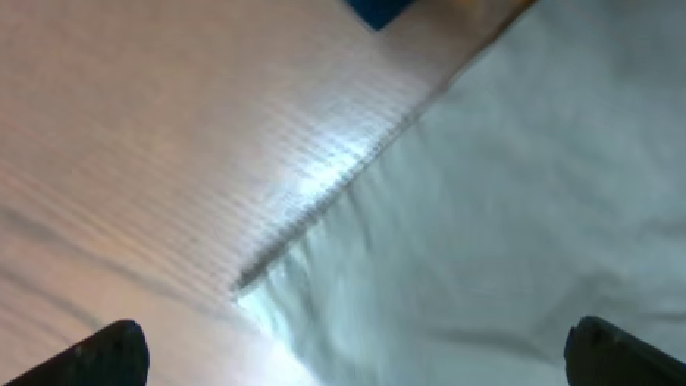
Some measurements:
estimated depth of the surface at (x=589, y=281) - 19.3 cm
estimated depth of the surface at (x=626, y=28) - 15.6 cm
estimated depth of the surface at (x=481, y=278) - 20.4 cm
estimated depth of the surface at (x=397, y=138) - 19.0 cm
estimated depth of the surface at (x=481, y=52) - 17.0 cm
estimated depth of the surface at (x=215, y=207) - 22.3 cm
